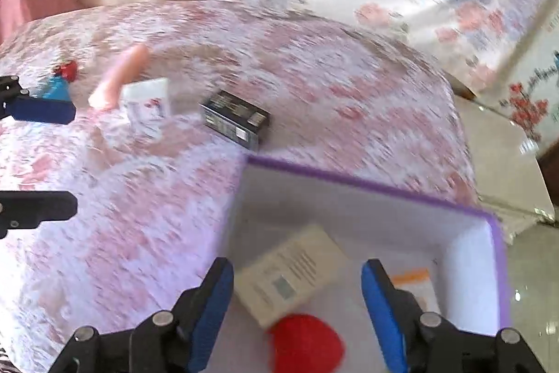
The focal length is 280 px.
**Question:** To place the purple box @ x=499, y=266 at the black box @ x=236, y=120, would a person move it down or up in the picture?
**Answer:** up

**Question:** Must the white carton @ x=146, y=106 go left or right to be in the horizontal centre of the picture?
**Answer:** right

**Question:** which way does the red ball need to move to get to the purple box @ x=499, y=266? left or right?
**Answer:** right

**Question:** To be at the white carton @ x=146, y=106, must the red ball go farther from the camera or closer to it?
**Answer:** farther

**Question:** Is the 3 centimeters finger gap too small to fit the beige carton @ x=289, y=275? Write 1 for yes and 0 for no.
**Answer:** 1

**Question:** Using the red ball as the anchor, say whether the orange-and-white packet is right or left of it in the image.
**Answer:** right

